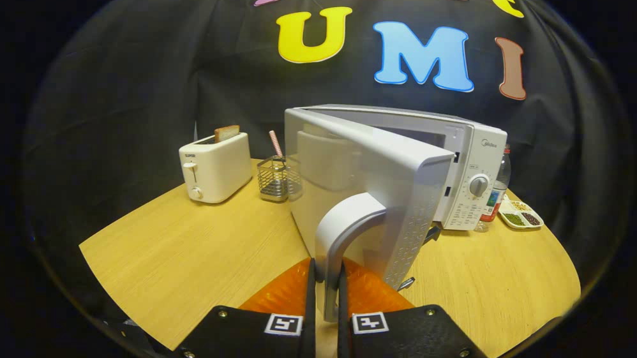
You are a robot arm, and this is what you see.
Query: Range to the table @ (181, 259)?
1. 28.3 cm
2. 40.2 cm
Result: 1.
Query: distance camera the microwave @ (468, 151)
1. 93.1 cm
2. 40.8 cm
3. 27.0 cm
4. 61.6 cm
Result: 3.
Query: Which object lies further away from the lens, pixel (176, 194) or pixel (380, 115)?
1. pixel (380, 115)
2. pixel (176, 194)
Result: 2.
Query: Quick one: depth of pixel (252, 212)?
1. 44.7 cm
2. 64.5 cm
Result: 1.
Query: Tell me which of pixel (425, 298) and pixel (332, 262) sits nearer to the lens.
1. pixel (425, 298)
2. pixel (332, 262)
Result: 2.
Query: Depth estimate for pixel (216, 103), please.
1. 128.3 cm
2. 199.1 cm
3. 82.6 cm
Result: 3.
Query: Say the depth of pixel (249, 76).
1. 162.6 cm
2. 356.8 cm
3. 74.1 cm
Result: 3.
